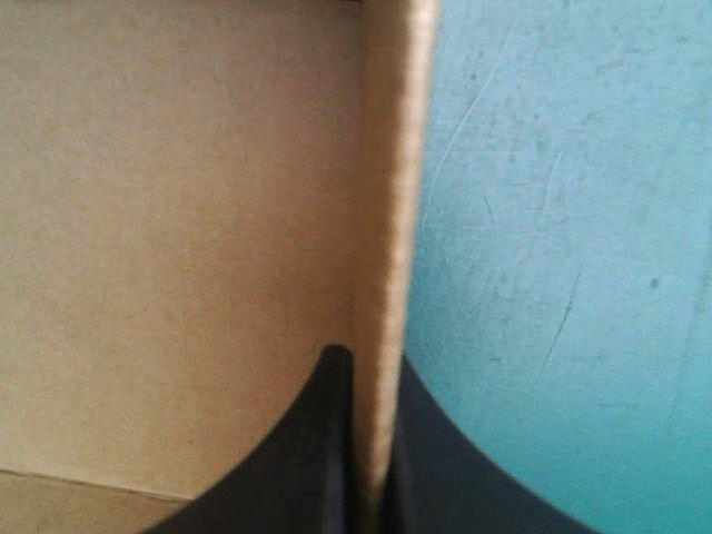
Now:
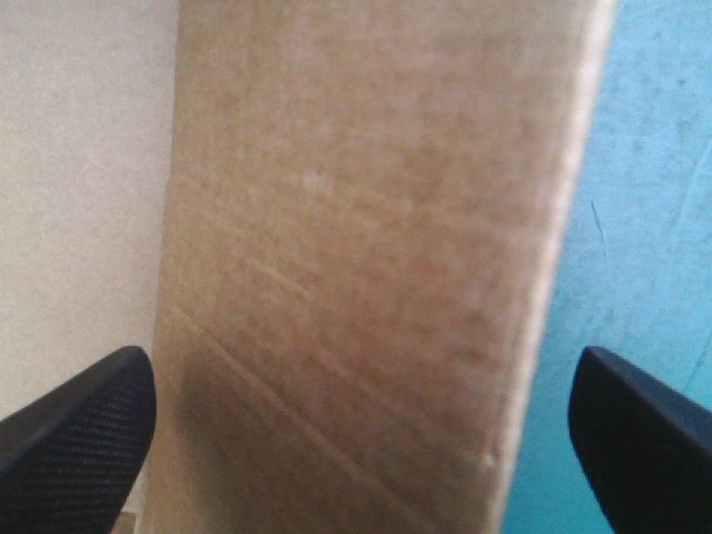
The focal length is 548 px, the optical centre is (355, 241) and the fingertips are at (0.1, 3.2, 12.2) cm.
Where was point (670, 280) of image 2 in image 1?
[542, 250]
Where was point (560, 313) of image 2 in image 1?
[469, 276]
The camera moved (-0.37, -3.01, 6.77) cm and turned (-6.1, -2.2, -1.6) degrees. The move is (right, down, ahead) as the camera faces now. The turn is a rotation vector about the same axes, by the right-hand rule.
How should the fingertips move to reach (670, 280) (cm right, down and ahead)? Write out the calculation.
Same point in image 1: (542, 250)
Lens distortion: small
Corrected for the turn = (542, 250) rotated by (6.1, 2.2, 1.6) degrees = (567, 197)
Disparity in x = 567 - 670 = -103 px
Pixels from centre = 567 - 355 = 212 px
Depth = (focal length * move right - pixels from centre * move ahead) / disparity = (548 * (-0.37) - 212 * 6.77) / (-103) = (-202.76 - 1435.24) / (-103) = -1638 / (-103) = 15.9 cm
Right of the camera = (x - centre x) * depth / focal length = (670 - 355) * 15.9 / 548 = 9.1 cm
Down from the camera = (y - centre y) * depth / focal length = (280 - 241) * 15.9 / 548 = 1.1 cm
From the fingertips = (right, down, depth) - fingertips = (9.1, 1.1, 15.9) - (0.1, 3.2, 12.2) = (9.0, -2.1, 3.7) cm
Would the fingertips close on that exact spot? no
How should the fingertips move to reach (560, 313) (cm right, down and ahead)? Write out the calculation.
Same point in image 1: (469, 276)
Lens distortion: small
Corrected for the turn = (469, 276) rotated by (6.1, 2.2, 1.6) degrees = (491, 221)
Disparity in y = 221 - 313 = -92 px
Pixels from centre = 221 - 241 = -20 px
Depth = (focal length * move down - pixels from centre * move ahead) / disparity = (548 * (-3.01) - (-20) * 6.77) / (-92) = (-1649.48 - (-135.4)) / (-92) = -1514.08 / (-92) = 16.5 cm
Right of the camera = (x - centre x) * depth / focal length = (560 - 355) * 16.5 / 548 = 6.2 cm
Down from the camera = (y - centre y) * depth / focal length = (313 - 241) * 16.5 / 548 = 2.2 cm
From the fingertips = (right, down, depth) - fingertips = (6.2, 2.2, 16.5) - (0.1, 3.2, 12.2) = (6.1, -1.0, 4.3) cm
Would the fingertips close on that exact spot? no
